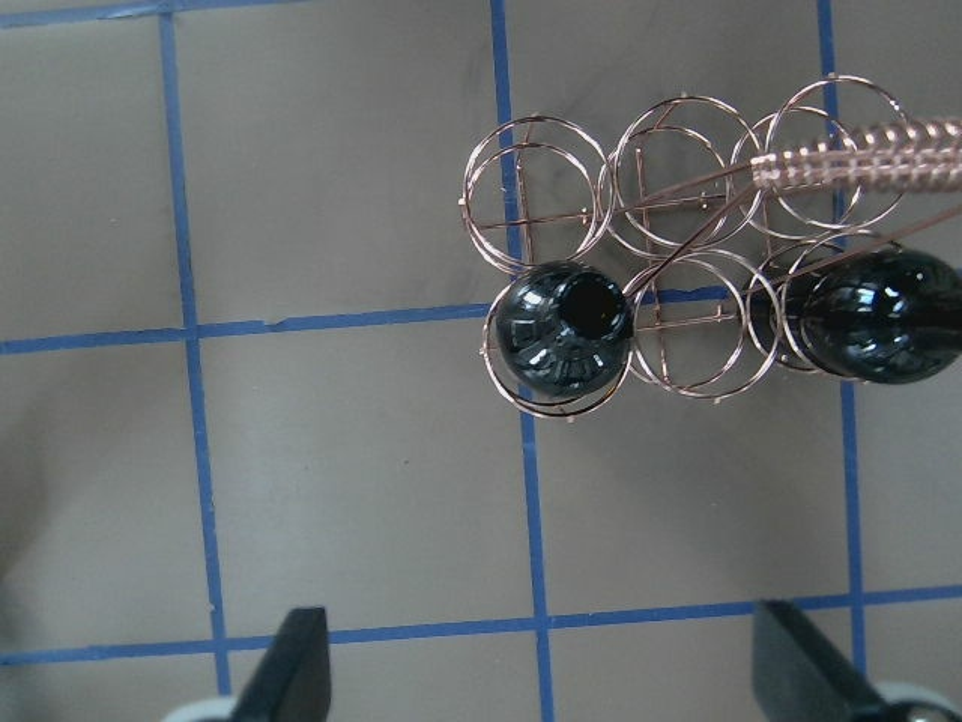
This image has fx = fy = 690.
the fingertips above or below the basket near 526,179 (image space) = below
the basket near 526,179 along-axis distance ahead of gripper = 0.364 metres
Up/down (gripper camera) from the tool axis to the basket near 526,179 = up
